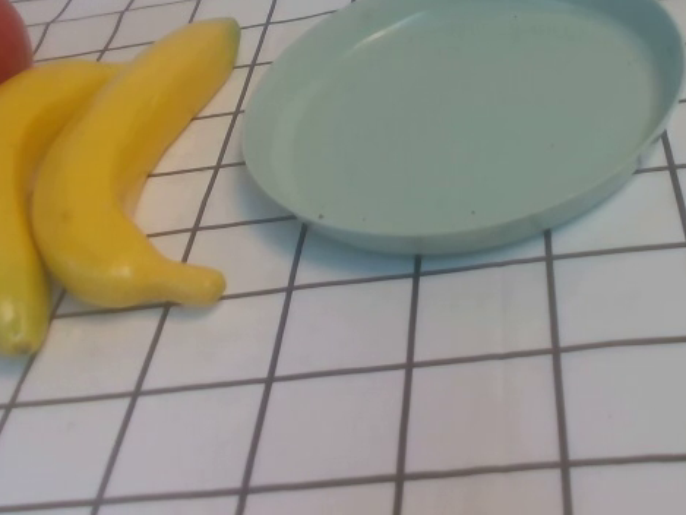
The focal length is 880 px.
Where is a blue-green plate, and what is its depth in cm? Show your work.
Position in the image: (465, 113)
Opposite edges: (246, 164), (685, 54)
Apparent size = √((685 − 246)² + (164 − 54)²) = 453 px
Actual size ≈ 19.5 cm
Depth = focal length × actual size / apparent size = 880 × 19.5 / 453 = 37.9 cm
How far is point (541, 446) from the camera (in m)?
0.272
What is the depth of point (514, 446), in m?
0.275
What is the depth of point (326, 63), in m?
0.451
